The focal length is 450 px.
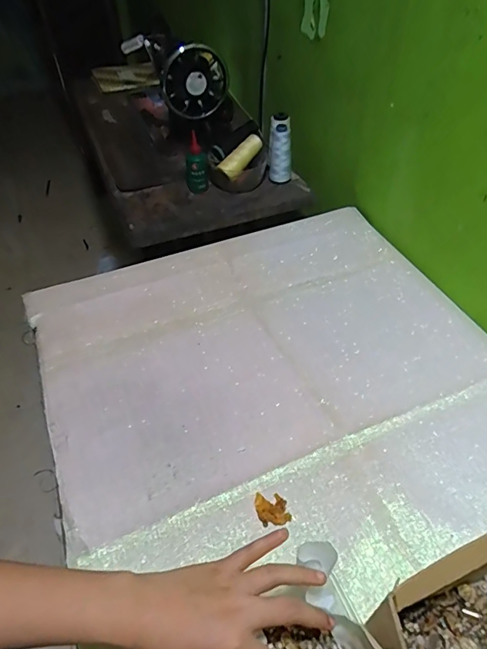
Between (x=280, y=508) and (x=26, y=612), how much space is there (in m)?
0.264

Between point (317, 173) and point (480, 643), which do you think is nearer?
point (480, 643)

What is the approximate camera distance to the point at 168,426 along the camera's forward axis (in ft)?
1.857

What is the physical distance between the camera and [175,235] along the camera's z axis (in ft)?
2.812

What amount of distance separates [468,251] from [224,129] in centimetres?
60.1

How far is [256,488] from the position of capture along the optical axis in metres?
0.511

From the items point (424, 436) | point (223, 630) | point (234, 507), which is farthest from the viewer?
point (424, 436)

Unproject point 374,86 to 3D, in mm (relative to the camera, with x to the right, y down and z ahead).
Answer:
(207, -375, 715)

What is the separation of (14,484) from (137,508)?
0.934 m

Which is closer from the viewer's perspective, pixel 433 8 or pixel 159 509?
pixel 159 509

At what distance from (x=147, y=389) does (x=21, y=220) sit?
1.775 m

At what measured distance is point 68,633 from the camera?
1.017ft

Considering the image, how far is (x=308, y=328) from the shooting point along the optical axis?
26.36 inches

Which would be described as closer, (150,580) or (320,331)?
(150,580)

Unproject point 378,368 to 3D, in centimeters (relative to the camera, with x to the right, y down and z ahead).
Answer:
(18.5, 6.0, 62.2)

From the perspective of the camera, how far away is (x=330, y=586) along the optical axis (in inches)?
15.44

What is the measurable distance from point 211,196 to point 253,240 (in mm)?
185

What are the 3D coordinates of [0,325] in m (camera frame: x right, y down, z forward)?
(-0.898, 0.004, 1.676)

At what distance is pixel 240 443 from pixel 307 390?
11.7cm

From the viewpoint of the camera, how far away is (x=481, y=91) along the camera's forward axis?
53.9 cm

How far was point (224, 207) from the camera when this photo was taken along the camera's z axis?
2.951 ft

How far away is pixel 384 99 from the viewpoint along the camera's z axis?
706 millimetres

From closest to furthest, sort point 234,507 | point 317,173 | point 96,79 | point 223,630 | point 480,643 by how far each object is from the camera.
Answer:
1. point 223,630
2. point 480,643
3. point 234,507
4. point 317,173
5. point 96,79
